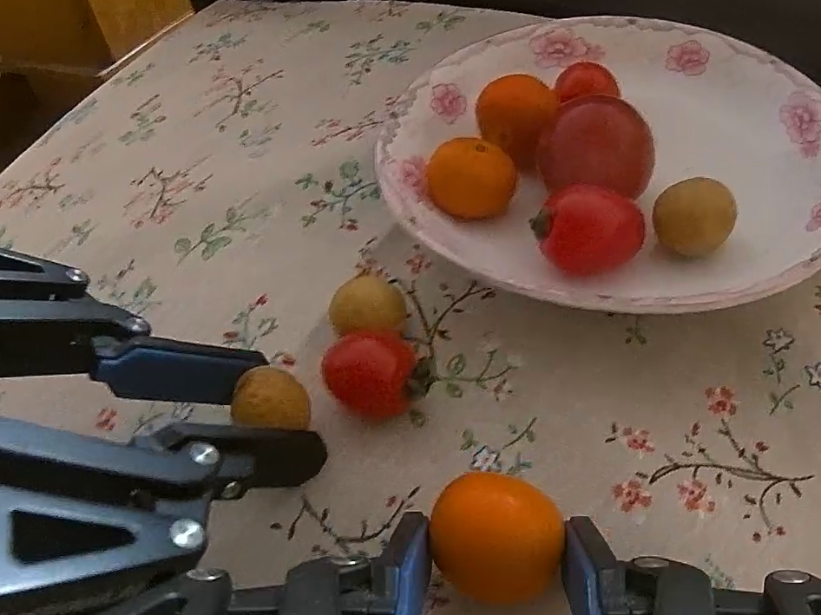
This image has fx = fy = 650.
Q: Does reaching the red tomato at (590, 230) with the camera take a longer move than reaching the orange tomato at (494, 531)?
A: yes
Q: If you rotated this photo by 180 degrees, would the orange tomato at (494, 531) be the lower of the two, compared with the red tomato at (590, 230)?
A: no
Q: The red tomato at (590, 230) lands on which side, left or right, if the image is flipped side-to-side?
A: left
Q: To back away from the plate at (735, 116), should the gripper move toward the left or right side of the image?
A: left
